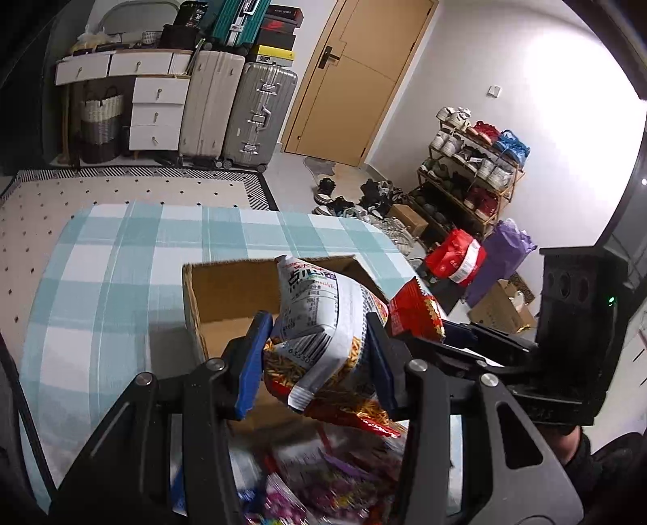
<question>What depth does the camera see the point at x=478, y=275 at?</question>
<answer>around 1.27 meters</answer>
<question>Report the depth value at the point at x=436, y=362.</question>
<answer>around 0.12 meters</answer>
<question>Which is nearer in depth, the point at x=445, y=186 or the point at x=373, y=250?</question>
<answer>the point at x=373, y=250</answer>
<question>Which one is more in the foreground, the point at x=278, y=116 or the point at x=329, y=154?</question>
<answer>the point at x=278, y=116</answer>
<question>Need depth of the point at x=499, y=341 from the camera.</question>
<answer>around 0.15 meters</answer>
